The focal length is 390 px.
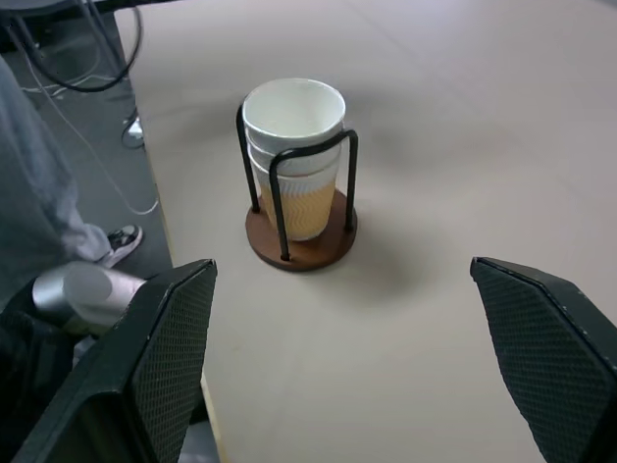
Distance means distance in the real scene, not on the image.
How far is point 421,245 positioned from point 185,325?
0.29 m

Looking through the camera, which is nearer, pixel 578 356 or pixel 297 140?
pixel 578 356

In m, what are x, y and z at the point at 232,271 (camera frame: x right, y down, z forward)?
(-0.064, 0.034, 0.328)

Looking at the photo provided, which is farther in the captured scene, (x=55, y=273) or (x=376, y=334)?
(x=55, y=273)

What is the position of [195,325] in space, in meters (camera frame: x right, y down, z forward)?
(-0.025, 0.021, 0.085)

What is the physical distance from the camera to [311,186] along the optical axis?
0.27m

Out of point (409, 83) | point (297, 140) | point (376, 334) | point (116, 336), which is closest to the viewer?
point (116, 336)

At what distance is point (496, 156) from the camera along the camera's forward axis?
419mm

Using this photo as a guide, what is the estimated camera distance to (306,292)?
1.034 ft

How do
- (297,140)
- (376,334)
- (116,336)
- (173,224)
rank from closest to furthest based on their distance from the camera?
(116,336) → (297,140) → (376,334) → (173,224)

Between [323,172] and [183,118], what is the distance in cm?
27.4

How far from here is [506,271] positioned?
89 millimetres

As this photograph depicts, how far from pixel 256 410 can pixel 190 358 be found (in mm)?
204

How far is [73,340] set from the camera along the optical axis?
15.40 inches

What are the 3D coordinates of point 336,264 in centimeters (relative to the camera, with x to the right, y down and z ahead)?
(2.4, 2.8, 33.1)

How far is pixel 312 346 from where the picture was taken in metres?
0.29

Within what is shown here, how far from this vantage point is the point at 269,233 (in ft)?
1.11

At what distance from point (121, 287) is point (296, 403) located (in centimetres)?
26.8

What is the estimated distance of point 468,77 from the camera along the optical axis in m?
0.52

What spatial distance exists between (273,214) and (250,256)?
0.181 feet

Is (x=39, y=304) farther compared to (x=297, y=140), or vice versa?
(x=39, y=304)

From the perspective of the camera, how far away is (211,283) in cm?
9.8

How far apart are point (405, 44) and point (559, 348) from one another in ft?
1.95
